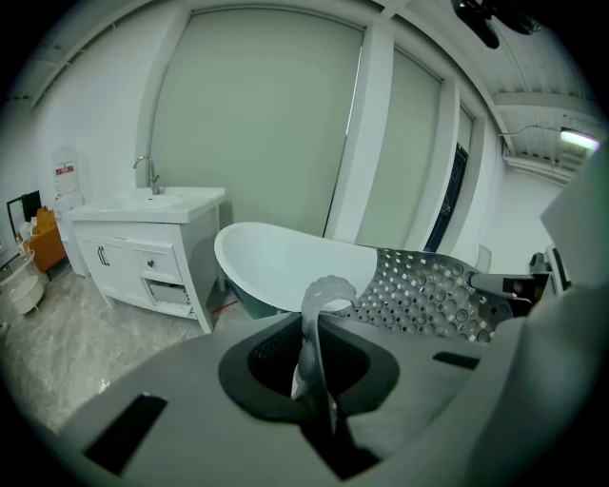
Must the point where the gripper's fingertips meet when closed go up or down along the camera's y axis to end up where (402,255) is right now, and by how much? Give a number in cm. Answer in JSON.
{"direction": "up", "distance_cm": 3.1}

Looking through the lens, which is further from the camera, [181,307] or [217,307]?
[217,307]

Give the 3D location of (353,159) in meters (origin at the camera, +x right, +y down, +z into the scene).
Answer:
(0.350, -0.596, 0.891)

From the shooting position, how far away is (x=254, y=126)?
0.80 m

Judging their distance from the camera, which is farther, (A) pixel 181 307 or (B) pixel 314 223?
(B) pixel 314 223

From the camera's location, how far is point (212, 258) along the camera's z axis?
894 mm

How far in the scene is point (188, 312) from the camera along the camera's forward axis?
65.2 centimetres

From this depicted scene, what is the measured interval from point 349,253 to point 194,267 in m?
1.05

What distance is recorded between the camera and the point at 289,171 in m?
1.01

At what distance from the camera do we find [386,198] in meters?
1.23

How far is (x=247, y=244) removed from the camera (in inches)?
30.64

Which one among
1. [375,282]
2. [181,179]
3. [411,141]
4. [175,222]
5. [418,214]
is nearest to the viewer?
[375,282]

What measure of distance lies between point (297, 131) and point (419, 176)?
1281 mm

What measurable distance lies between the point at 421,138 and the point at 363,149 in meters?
0.84

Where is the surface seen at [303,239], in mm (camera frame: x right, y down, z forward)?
(-2, -36, 1014)

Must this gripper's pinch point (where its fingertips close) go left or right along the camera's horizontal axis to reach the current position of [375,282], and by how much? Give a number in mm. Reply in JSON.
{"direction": "right", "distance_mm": 145}

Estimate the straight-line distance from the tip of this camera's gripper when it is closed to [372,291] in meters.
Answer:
0.22

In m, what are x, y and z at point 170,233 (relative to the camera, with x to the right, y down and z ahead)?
(-0.518, -0.042, 0.445)

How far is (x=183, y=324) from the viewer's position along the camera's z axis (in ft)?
2.46

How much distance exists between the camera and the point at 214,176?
0.90 metres

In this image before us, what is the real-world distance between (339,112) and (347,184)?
57.9cm

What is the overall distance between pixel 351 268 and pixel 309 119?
1185 mm

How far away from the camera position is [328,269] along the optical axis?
108.8 cm

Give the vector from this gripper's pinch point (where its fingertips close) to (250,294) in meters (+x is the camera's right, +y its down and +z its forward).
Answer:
(-0.154, 0.086, 0.265)

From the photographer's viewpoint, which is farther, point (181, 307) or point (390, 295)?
point (181, 307)

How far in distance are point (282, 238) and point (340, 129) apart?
0.94 m

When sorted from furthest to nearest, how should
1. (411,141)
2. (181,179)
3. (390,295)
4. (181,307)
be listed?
(411,141) → (181,179) → (181,307) → (390,295)
